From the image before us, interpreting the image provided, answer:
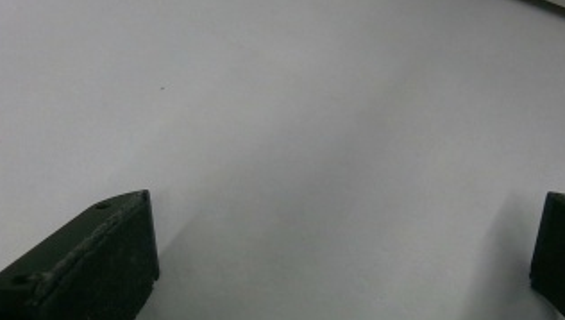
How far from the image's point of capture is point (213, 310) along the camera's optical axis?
0.098m

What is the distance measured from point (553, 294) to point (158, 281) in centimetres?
9.4

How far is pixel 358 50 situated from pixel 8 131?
11.6 cm

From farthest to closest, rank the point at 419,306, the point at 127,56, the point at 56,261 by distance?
the point at 127,56, the point at 419,306, the point at 56,261

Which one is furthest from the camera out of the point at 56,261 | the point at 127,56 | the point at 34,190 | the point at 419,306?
the point at 127,56

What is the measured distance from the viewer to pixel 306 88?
12.8cm

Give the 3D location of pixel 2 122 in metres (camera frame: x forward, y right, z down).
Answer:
(0.129, -0.088, -0.012)

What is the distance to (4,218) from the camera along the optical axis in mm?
113

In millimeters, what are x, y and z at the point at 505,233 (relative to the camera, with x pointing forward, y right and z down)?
(102, 61, 20)

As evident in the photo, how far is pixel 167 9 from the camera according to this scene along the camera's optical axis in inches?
5.83

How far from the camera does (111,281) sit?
0.069 metres

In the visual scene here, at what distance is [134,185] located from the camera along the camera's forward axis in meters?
0.116

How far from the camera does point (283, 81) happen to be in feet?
0.427

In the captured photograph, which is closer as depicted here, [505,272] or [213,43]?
[505,272]

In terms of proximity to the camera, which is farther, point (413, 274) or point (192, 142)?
point (192, 142)

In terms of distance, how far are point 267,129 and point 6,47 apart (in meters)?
0.099

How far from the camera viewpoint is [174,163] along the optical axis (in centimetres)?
11.9

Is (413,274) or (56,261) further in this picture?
(413,274)

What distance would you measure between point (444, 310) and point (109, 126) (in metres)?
0.111

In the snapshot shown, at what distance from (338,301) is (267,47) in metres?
0.087

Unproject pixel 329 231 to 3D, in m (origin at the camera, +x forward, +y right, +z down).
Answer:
(0.105, 0.013, 0.020)

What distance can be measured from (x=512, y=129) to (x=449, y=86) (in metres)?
0.024

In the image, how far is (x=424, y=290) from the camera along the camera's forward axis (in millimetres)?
96
